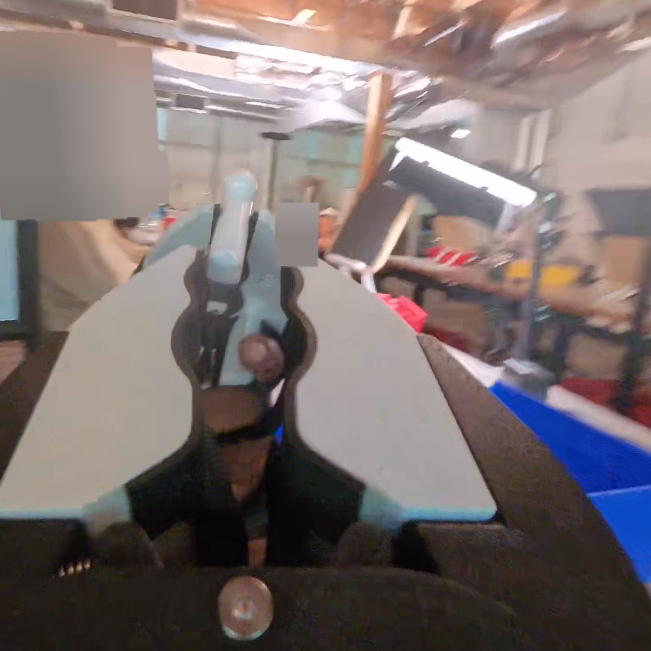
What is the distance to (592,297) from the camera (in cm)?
233.8

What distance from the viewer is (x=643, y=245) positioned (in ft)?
6.836

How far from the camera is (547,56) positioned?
4.867 metres

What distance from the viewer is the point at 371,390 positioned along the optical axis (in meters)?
0.086

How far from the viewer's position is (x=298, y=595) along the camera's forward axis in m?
0.054

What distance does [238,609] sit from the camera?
5.4cm

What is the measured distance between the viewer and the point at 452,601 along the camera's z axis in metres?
0.057

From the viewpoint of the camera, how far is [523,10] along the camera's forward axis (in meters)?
4.687

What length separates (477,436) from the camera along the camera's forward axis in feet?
0.267
